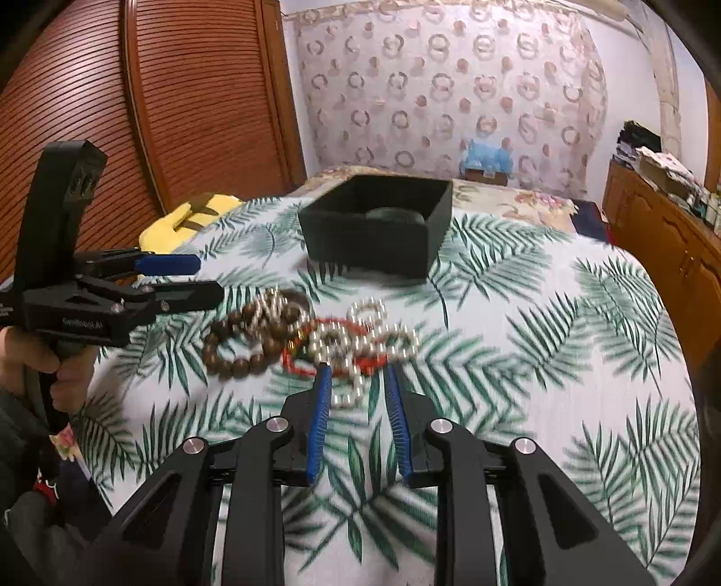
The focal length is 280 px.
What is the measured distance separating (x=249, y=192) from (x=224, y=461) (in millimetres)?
1278

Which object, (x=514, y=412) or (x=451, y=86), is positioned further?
(x=451, y=86)

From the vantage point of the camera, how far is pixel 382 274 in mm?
261

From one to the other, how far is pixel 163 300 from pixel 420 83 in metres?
2.15

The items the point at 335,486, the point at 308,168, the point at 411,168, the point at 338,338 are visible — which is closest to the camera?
the point at 335,486

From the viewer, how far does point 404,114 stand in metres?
1.70

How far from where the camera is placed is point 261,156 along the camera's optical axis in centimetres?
112.3

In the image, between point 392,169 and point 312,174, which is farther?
point 312,174

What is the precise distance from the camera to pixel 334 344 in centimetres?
19.1

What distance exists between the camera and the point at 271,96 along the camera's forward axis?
1027 millimetres

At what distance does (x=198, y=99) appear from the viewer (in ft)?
2.31

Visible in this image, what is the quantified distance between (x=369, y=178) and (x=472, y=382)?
0.27 meters

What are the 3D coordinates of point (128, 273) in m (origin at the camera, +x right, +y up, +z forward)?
(-0.185, 0.025, 0.165)

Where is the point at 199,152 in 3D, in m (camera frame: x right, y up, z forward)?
(-0.606, 0.576, 0.811)

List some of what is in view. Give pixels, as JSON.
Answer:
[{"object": "pearl strand", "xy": [356, 343]}, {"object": "brown bead bracelet", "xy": [256, 336]}]

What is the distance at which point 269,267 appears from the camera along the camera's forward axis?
0.968ft

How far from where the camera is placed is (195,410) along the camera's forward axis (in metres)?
0.17

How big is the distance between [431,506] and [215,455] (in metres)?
0.11
